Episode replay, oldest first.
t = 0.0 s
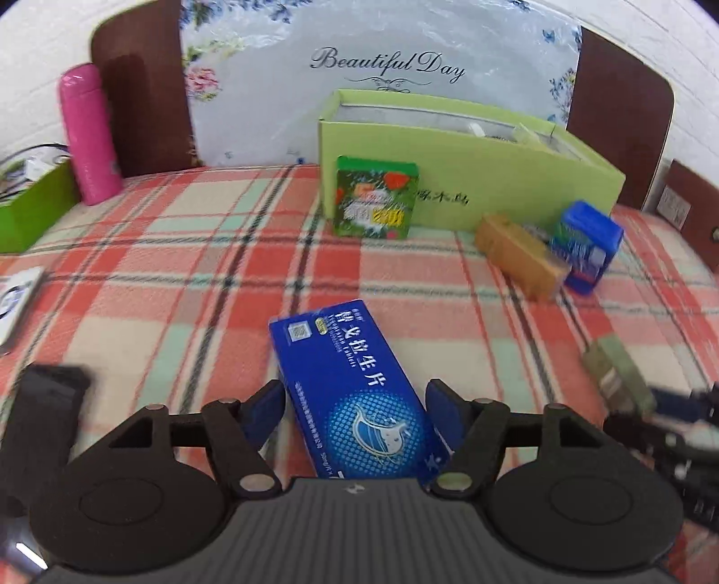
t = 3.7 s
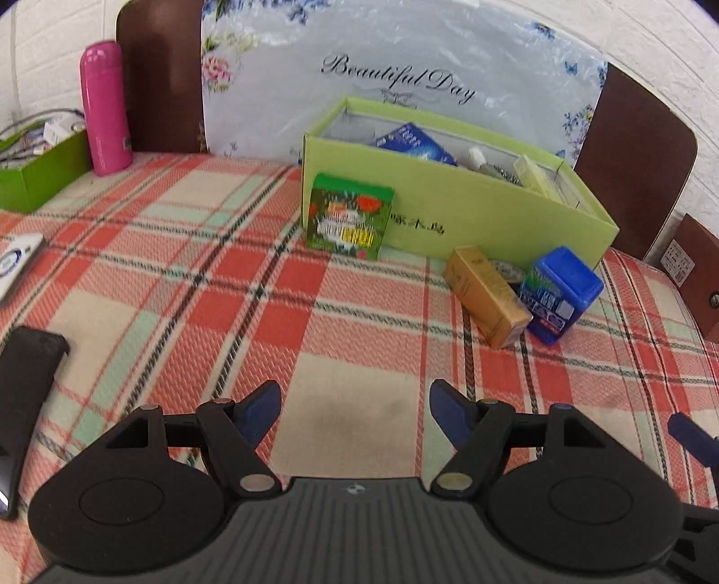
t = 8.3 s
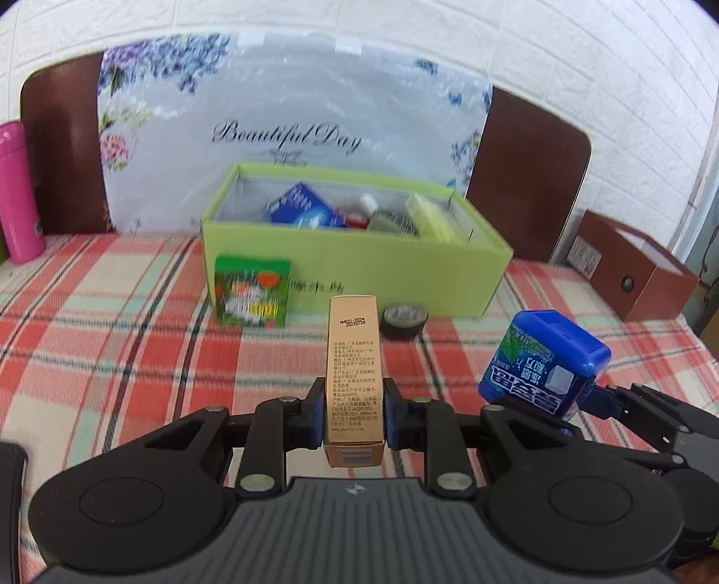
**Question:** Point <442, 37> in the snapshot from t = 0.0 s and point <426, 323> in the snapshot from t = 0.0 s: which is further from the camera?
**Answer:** point <442, 37> in the snapshot from t = 0.0 s

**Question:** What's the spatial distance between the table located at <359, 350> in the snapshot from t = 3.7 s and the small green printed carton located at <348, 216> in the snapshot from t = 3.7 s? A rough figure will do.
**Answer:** 0.10 m

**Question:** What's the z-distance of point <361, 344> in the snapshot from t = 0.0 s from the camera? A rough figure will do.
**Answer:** 0.16 m

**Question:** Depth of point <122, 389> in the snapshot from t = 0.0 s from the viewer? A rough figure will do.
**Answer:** 0.16 m

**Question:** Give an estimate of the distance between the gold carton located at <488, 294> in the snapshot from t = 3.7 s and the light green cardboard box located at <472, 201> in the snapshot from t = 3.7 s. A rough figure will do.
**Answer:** 0.07 m

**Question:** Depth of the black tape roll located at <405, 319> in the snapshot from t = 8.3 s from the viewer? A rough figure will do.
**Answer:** 0.30 m

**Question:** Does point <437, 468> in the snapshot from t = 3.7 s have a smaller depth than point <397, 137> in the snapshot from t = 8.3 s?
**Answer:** yes

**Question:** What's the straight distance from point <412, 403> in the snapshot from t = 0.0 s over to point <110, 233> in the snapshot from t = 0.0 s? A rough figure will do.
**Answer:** 0.32 m

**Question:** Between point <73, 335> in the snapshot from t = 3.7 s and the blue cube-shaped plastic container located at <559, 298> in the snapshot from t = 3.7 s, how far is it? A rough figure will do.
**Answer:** 0.36 m

